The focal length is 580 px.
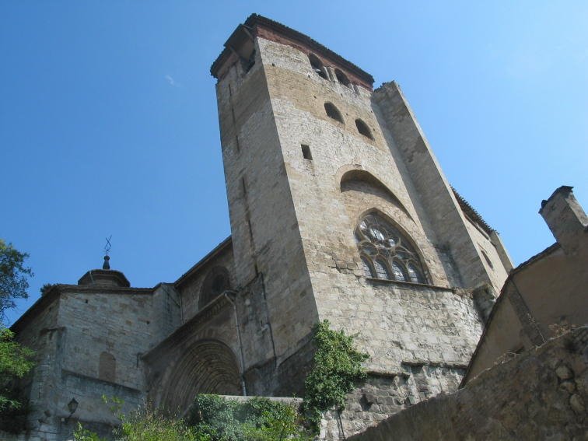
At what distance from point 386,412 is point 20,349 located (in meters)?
8.37

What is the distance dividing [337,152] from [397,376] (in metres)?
7.08

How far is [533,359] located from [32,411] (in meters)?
10.5

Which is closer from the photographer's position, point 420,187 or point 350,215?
point 350,215

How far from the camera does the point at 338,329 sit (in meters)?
10.7

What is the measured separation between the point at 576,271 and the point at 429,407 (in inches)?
123

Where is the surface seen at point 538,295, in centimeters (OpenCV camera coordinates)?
(341, 105, 810)

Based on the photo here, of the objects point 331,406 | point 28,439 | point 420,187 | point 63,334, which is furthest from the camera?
point 420,187

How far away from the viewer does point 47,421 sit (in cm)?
1191

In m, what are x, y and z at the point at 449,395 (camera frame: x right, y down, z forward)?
(1.57, 1.77, 5.87)

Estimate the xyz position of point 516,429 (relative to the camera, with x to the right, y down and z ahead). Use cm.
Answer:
(197, 185, 514)

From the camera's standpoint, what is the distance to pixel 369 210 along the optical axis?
14898 millimetres

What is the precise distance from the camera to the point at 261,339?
1195 cm

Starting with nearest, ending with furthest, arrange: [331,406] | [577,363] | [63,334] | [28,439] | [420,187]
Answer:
[577,363] < [331,406] < [28,439] < [63,334] < [420,187]

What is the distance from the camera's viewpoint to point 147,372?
14922mm

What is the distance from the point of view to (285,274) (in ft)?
40.0

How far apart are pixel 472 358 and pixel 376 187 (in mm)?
7569

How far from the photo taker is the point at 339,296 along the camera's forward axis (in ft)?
37.4

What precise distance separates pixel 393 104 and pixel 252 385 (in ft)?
38.7

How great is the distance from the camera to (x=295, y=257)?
39.9 ft

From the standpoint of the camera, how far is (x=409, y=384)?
412 inches

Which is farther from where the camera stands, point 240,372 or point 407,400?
point 240,372
